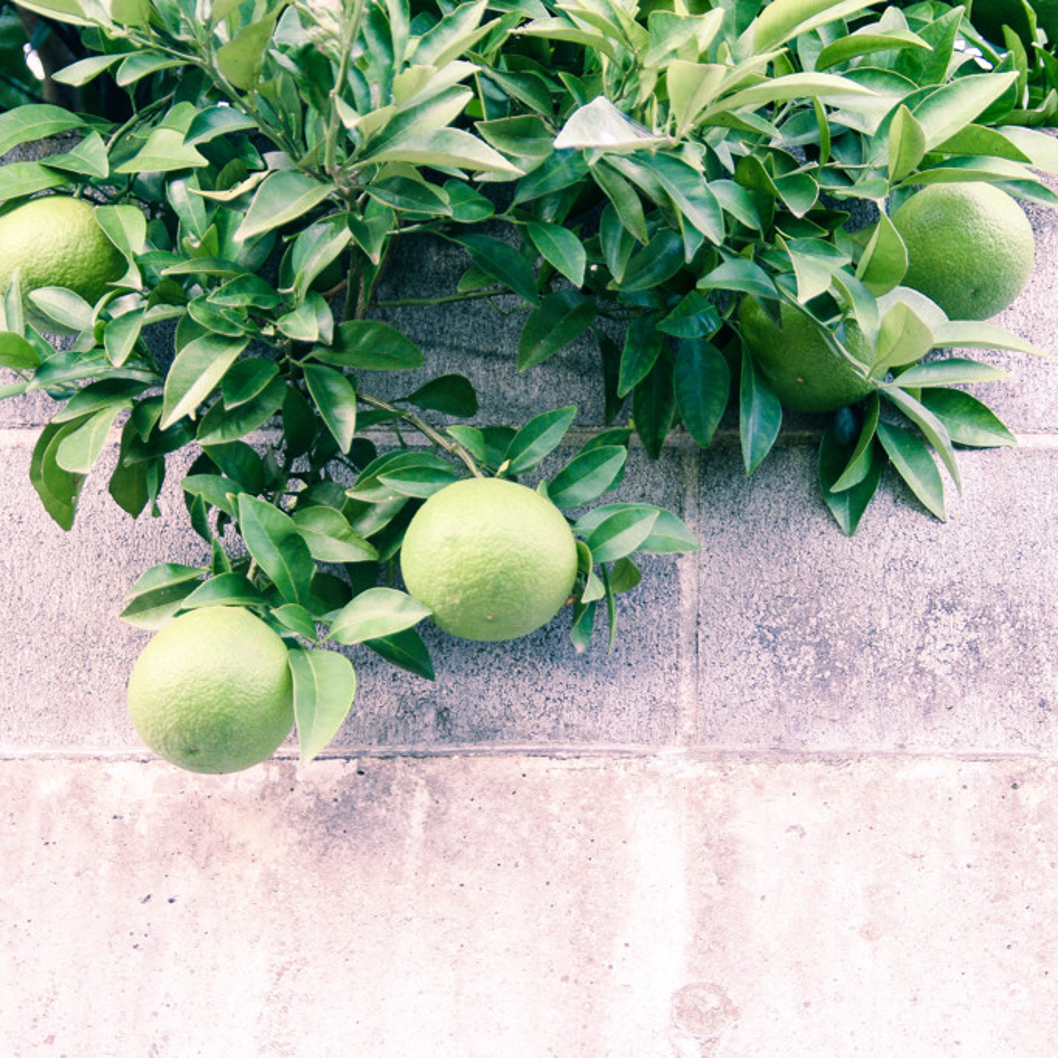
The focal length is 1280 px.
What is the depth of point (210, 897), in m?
0.769
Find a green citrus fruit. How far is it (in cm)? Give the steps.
Pixel: (489, 559)
Edges: (402, 543), (574, 577)
Size in pixels = √((574 - 402)² + (577 - 543)²) = 175 px
Real size ≈ 8.7 cm
Depth = focal length · real size / size in pixels = 1280 · 8.7 / 175 = 63.6 cm
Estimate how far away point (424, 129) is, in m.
0.587
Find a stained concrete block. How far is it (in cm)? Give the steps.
Pixel: (546, 664)
Edges: (337, 746), (692, 559)
Size in pixels = √((692 - 337)² + (746 - 559)²) = 401 px
Real size ≈ 24.9 cm
Depth = focal length · real size / size in pixels = 1280 · 24.9 / 401 = 79.5 cm
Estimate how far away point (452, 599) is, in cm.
63.3
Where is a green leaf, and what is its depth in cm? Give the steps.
Pixel: (442, 151)
Edges: (362, 159), (522, 171)
Size in pixels = √((522 - 362)² + (171 - 159)²) = 160 px
Real size ≈ 7.2 cm
Depth = focal length · real size / size in pixels = 1280 · 7.2 / 160 = 57.6 cm
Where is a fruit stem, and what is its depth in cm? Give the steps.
Pixel: (425, 433)
Edges: (359, 393), (484, 475)
Size in pixels = √((484 - 359)² + (475 - 393)²) = 149 px
Real size ≈ 8.5 cm
Depth = focal length · real size / size in pixels = 1280 · 8.5 / 149 = 73.0 cm
